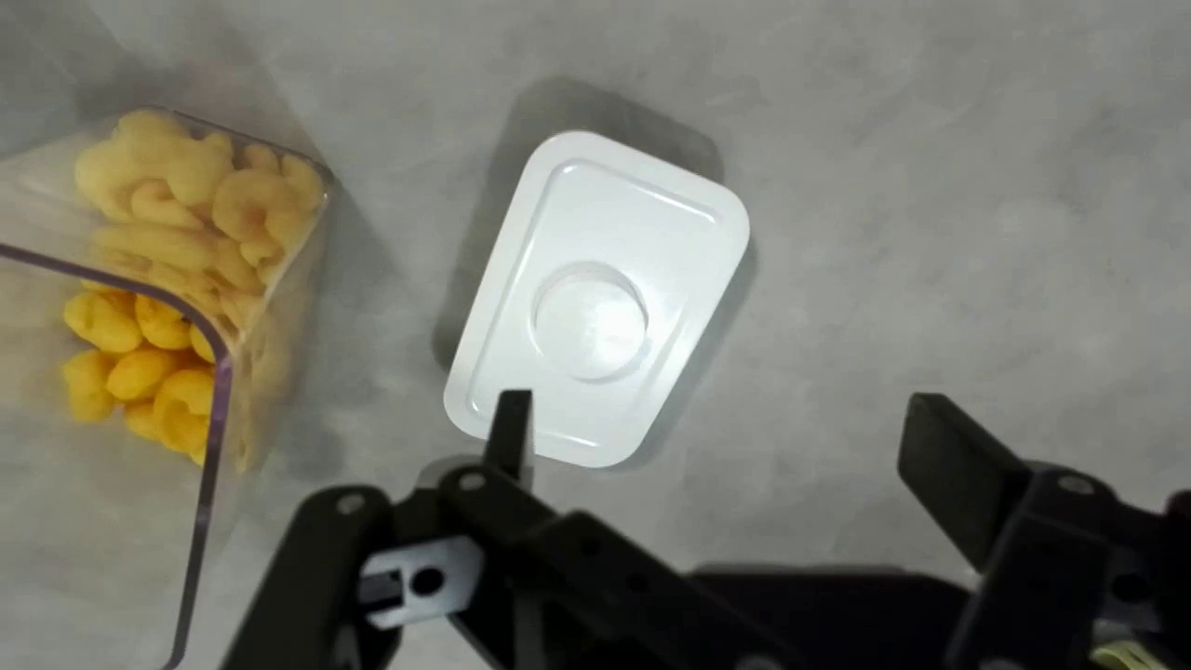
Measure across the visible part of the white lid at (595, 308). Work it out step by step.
True span ≈ 10.9 cm
Opposite edges: (487, 266), (694, 348)
Apparent span = √((694 - 487)² + (348 - 266)²) = 223 px
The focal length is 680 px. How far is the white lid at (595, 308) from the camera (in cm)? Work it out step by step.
Depth = focal length × true span / apparent span = 680 × 10.9 / 223 = 33.2 cm
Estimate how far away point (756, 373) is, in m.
0.38
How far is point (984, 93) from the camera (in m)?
0.32
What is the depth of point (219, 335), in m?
0.18
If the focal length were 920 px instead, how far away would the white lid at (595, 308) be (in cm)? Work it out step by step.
Depth = focal length × true span / apparent span = 920 × 10.9 / 223 = 45.0 cm
